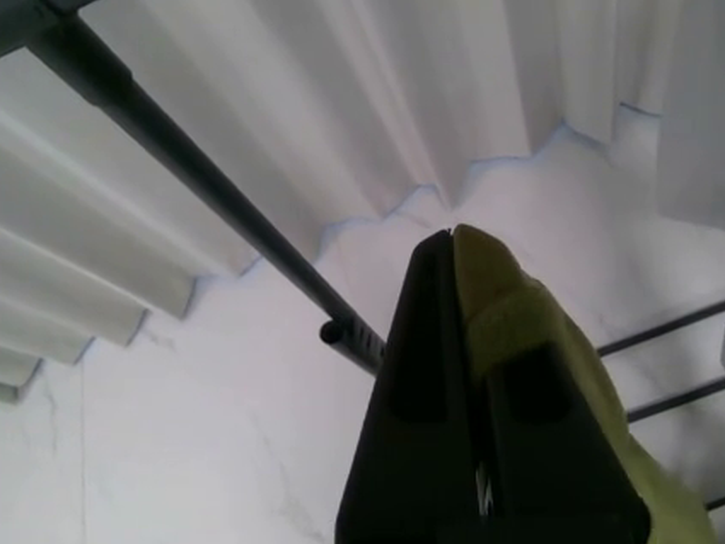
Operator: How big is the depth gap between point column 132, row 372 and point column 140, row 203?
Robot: 0.33 m
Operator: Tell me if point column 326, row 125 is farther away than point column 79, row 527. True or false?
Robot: false
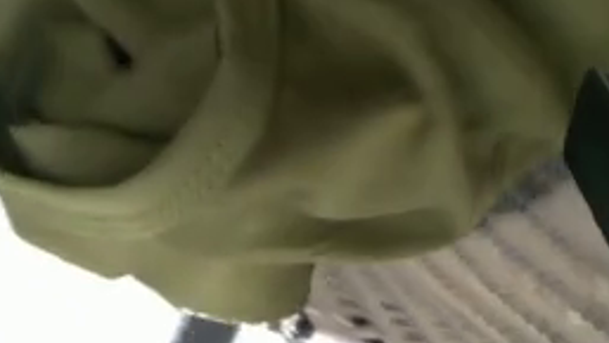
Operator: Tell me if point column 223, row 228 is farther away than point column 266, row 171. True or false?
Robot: true
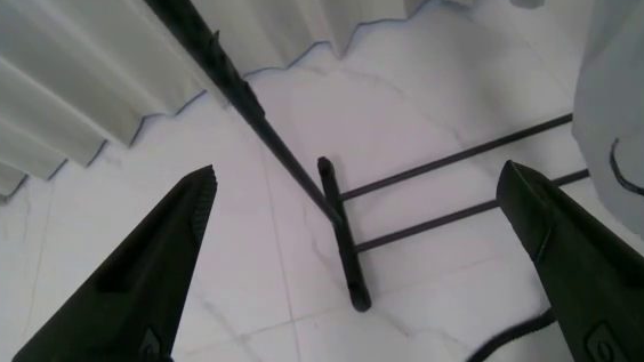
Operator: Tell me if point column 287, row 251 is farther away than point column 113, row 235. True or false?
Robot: false
